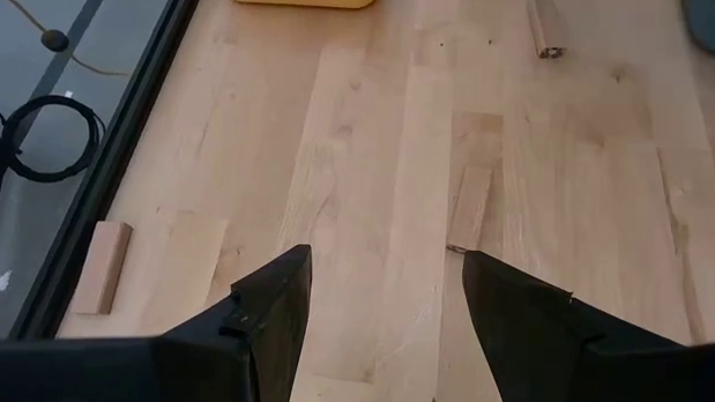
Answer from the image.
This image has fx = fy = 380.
Question: nearer the camera? pixel (166,177) or pixel (289,358)
Answer: pixel (289,358)

Question: Which object has the greater depth, pixel (112,283) or pixel (560,60)?
Answer: pixel (560,60)

Question: Checking: how far is pixel (199,169) from my camera right now in centimeters?
Answer: 35.0 cm

Question: Report the depth value at pixel (645,119). Report lengths in centimeters.
Answer: 35.4 cm

Question: depth of pixel (318,280)
Report lengths in centimeters.
Answer: 30.5 cm

